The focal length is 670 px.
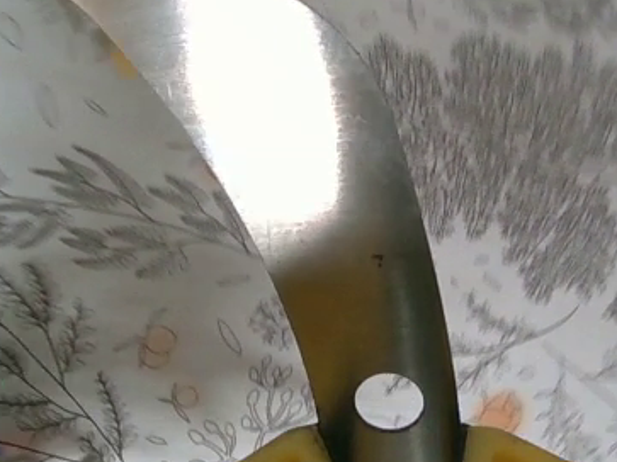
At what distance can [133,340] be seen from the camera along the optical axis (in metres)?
0.218

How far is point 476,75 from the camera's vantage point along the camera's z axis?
0.823 feet

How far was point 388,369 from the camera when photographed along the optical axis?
8.3 centimetres

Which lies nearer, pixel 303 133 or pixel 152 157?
pixel 303 133

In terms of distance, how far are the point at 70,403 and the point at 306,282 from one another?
15.7 cm

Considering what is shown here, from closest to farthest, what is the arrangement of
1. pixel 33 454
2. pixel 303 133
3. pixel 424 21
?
pixel 303 133 → pixel 33 454 → pixel 424 21

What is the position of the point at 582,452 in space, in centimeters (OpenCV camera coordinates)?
(11.1, 9.0, 25.9)

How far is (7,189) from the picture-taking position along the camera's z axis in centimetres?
21.0

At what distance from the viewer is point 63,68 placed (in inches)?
8.45

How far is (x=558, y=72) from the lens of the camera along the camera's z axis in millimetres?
260

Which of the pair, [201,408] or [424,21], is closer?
[201,408]

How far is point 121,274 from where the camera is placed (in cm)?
21.8

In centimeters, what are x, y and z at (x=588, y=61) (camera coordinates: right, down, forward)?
(11.7, -7.1, 26.4)

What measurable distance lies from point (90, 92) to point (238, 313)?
0.278 feet

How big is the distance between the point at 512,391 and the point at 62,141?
7.20 inches

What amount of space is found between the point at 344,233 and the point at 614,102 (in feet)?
0.760

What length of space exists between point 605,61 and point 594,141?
3.5 centimetres

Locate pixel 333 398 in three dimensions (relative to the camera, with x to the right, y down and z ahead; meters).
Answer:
(0.003, 0.021, 0.083)

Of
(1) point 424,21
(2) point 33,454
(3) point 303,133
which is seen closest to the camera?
(3) point 303,133

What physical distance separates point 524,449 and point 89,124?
0.579 feet

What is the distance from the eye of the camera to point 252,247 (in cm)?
22.8

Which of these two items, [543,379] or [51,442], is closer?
[51,442]

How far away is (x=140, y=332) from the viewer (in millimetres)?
219
